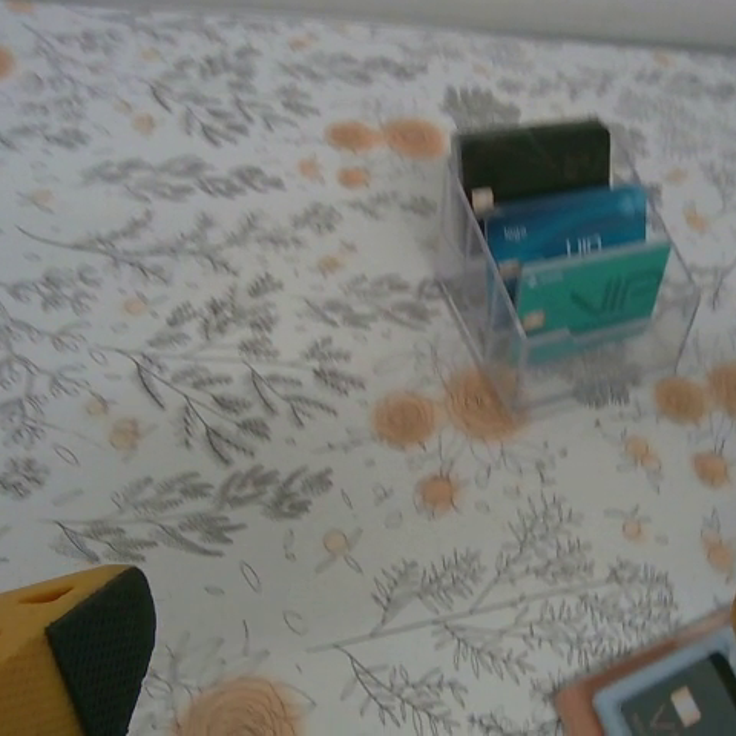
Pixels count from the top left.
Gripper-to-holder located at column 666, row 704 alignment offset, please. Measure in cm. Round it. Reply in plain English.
The horizontal and vertical correction to target the holder located at column 666, row 704 is 9 cm right and 14 cm down.
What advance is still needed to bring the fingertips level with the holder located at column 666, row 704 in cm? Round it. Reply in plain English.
Counting only the direction the gripper points, the holder located at column 666, row 704 is ahead of the jaw tips by 8 cm.
